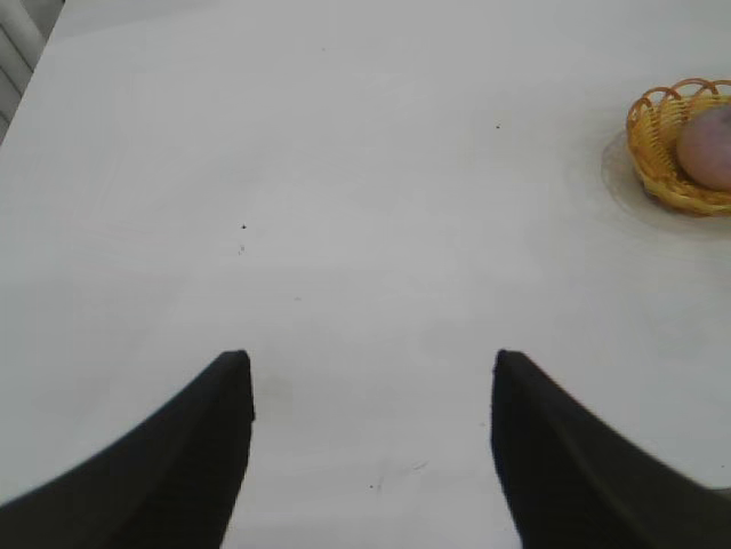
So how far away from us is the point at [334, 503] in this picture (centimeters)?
32 cm or so.
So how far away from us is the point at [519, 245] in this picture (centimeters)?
42 cm or so.
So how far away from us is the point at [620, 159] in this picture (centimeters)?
46 cm or so.
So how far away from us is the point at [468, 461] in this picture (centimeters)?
33 cm or so.
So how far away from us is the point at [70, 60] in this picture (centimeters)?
53 cm or so.
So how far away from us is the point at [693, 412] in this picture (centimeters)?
35 cm or so.
